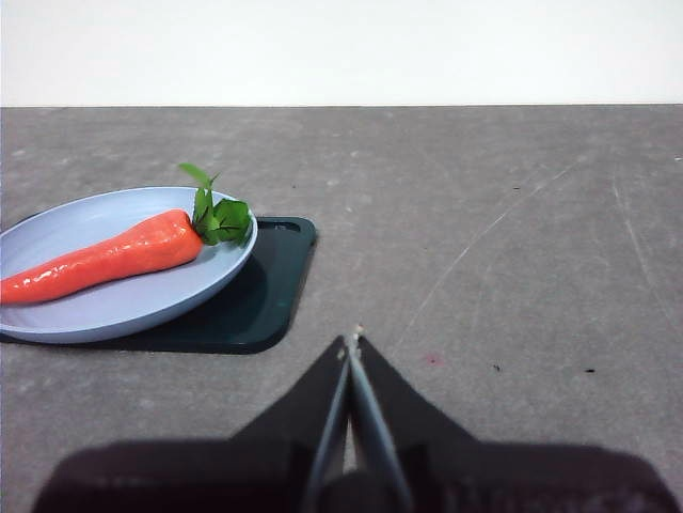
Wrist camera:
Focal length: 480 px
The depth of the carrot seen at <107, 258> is 331 mm.
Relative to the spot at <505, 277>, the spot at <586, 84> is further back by 326 mm.
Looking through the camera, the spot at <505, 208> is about 441 mm away.
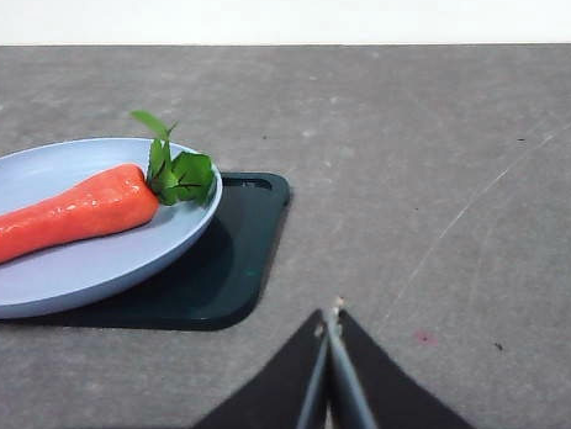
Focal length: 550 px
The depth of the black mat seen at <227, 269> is 335 mm.
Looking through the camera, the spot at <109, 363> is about 288 mm away.
